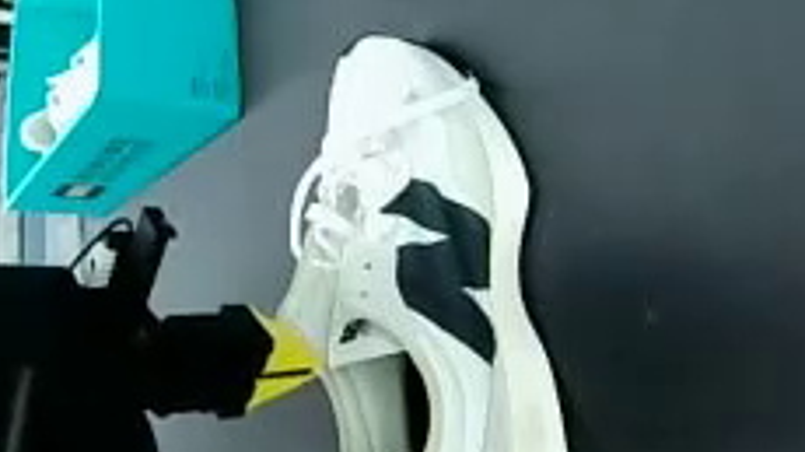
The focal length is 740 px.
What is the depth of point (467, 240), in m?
0.37
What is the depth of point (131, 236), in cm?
25.8
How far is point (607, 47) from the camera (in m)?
0.35
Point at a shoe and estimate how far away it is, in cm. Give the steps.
Position in the image: (407, 211)
Opposite edges: (280, 305), (515, 270)
Size in pixels = √((515 − 280)² + (305 − 270)²) = 238 px
Physical size ≈ 12.6 cm
Distance from the camera = focal length × physical size / size in pixels = 740 × 12.6 / 238 = 39.2 cm
